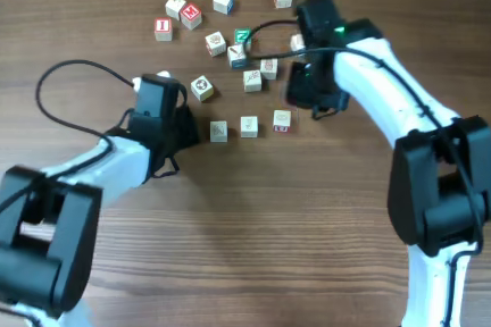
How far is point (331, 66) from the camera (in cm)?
66.7
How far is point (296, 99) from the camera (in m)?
0.834
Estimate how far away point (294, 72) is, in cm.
84.2
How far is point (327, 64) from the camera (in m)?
0.677
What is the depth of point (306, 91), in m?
0.828
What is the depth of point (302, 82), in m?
0.839
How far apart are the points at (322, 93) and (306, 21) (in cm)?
11.2
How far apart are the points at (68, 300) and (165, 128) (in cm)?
35.9
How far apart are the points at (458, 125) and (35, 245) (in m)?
0.429
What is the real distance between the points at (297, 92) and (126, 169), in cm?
34.1
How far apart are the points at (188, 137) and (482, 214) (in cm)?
46.5
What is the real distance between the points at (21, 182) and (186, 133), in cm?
39.3
